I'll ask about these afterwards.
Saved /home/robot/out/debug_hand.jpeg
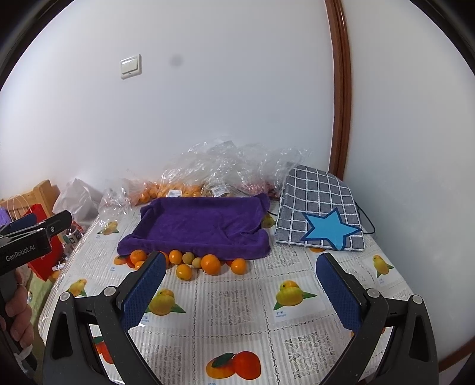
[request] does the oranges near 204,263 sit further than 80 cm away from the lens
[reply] no
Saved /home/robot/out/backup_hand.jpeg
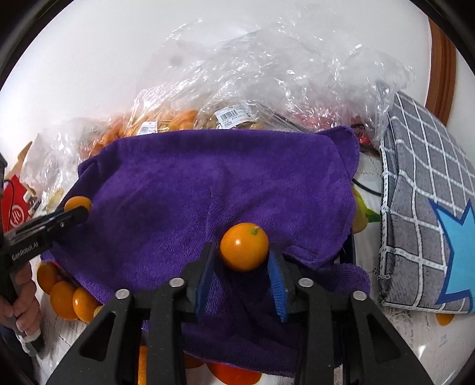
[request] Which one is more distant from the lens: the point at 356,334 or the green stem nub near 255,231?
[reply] My answer is the green stem nub near 255,231.
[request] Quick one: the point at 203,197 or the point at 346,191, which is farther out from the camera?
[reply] The point at 203,197 is deeper.
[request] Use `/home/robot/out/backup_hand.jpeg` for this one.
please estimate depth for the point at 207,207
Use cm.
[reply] 16.9 cm.
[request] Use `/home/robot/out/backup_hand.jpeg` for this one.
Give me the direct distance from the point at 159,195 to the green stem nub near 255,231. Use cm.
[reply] Roughly 13.0 cm in a straight line.
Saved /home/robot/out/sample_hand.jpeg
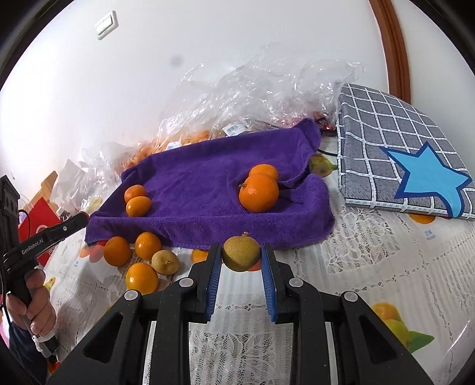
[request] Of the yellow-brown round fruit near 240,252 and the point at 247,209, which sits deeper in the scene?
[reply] My answer is the point at 247,209.
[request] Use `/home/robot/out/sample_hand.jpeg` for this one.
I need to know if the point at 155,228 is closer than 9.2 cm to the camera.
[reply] no
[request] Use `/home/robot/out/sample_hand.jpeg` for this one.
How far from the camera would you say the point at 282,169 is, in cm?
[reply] The point at 282,169 sits about 24.8 cm away.
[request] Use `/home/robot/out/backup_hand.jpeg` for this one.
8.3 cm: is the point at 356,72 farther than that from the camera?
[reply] yes
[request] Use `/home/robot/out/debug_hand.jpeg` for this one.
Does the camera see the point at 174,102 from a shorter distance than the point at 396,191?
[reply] no
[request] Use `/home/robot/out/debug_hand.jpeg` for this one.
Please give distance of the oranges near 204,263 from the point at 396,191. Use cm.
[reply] My estimate is 55.1 cm.
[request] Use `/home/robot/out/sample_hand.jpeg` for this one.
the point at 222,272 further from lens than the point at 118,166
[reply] no
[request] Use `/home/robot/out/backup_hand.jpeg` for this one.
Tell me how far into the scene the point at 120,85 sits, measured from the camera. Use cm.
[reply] Around 29.9 cm.
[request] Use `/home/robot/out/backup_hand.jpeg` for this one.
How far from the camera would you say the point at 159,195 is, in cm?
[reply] The depth is 19.0 cm.
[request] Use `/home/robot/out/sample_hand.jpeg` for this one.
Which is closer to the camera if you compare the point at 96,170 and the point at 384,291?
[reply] The point at 384,291 is closest.
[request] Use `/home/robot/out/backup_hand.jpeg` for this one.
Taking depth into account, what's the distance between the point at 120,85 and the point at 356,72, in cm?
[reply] Looks like 46.8 cm.
